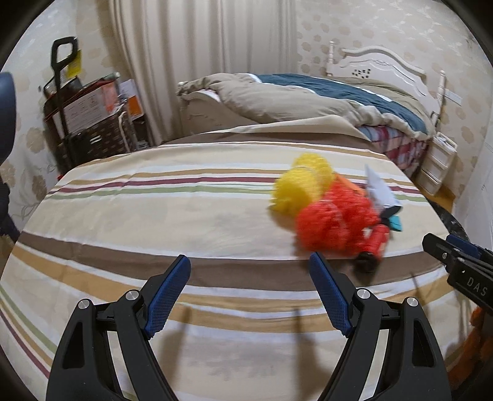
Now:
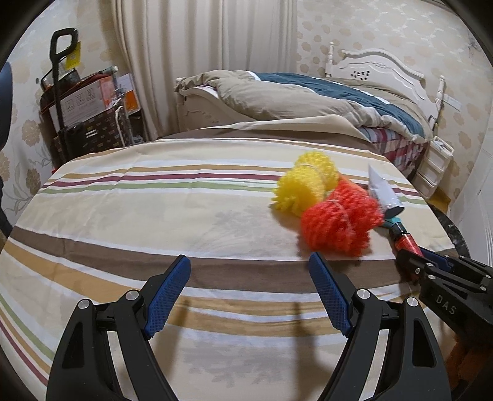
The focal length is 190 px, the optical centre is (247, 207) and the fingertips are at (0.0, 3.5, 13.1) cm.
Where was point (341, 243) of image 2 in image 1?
[335, 242]
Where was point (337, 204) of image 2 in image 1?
[330, 204]
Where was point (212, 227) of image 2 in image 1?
[212, 229]
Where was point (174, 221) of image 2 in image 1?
[176, 224]
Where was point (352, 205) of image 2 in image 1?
[345, 205]
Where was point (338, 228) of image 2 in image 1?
[331, 227]
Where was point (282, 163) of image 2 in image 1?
[280, 166]
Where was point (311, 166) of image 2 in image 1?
[306, 168]
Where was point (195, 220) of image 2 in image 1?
[197, 222]
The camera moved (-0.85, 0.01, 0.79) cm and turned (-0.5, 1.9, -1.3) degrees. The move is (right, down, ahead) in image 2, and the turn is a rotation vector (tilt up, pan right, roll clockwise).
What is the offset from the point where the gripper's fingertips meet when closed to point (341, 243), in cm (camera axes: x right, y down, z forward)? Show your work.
In image 1: (335, 242)
Lens distortion: too large to triangulate
Depth ≈ 13.2 cm
Right of the camera ≈ 7.3 cm
Down from the camera ≈ 2.8 cm
From the fingertips = (right, down, depth) - fingertips = (7.3, 2.8, 13.2) - (0.0, 3.5, 13.1) = (7.3, -0.7, 0.1) cm
If I closed now, would that point be between the fingertips? no
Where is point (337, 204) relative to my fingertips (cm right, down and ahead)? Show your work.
In image 1: (330, 204)
Lens distortion: too large to triangulate
Depth ≈ 13.7 cm
Right of the camera ≈ 7.1 cm
Down from the camera ≈ -0.2 cm
From the fingertips = (right, down, depth) - fingertips = (7.1, -0.2, 13.7) - (0.0, 3.5, 13.1) = (7.1, -3.7, 0.6) cm
If I closed now, would that point be between the fingertips? no
